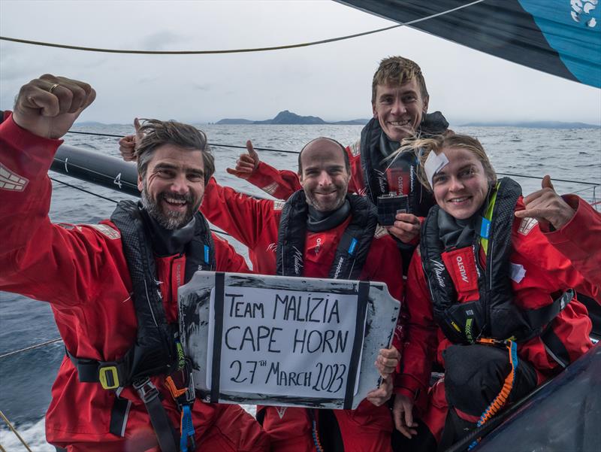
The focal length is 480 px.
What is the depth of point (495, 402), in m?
1.347
